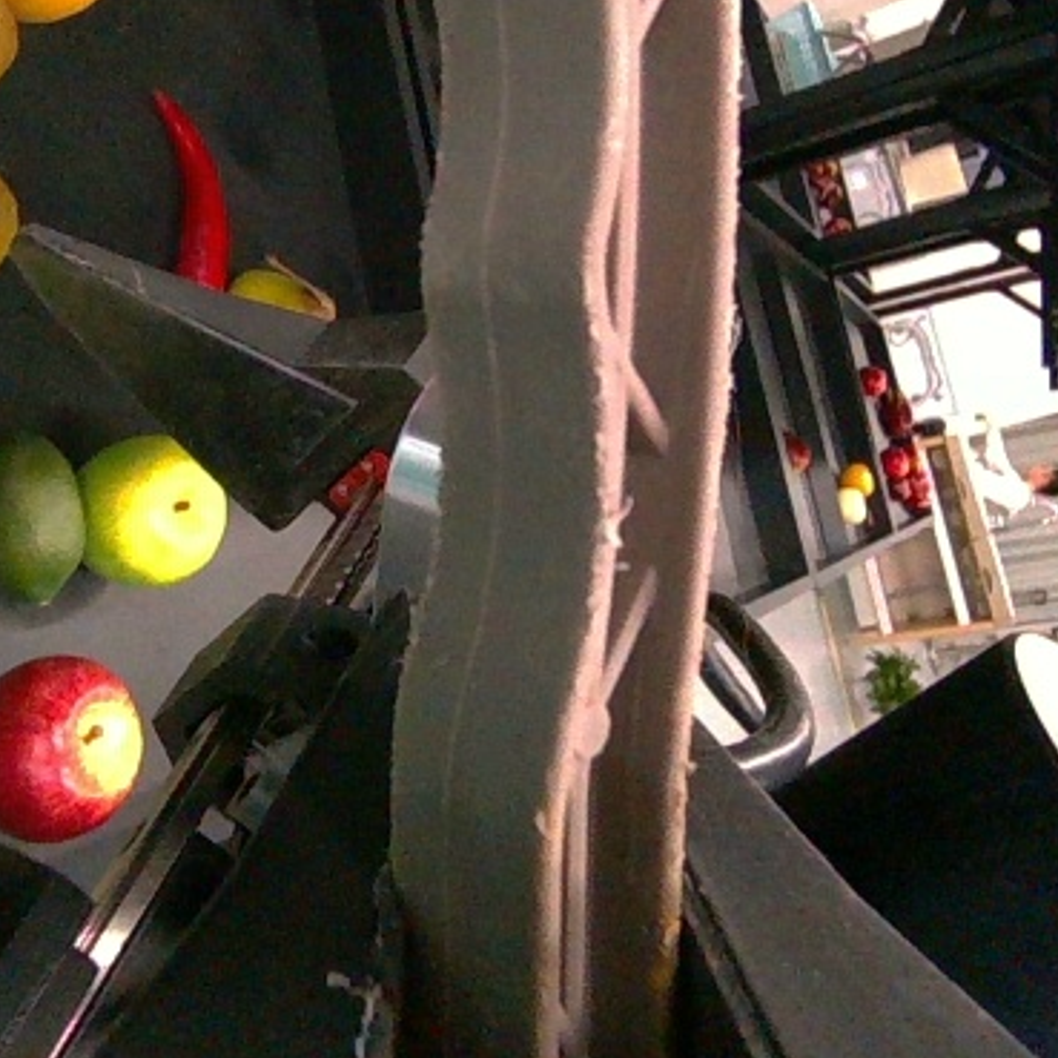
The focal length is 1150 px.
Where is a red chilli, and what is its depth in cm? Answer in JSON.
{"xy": [199, 193], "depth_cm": 74.9}
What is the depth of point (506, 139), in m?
0.065
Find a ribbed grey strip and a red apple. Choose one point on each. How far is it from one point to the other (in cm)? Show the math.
Ribbed grey strip: pixel (543, 411), depth ≈ 6.4 cm
Red apple: pixel (53, 744), depth ≈ 48.7 cm
Offset in the image plane ≈ 21.2 cm
Depth offset = 48.7 - 6.4 = 42.3 cm
Straight-line distance = sqrt(offset in the image plane^2 + depth offset^2) = sqrt(21.2^2 + 42.3^2) = 47.3 cm
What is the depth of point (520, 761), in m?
0.061
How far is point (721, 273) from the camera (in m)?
0.068
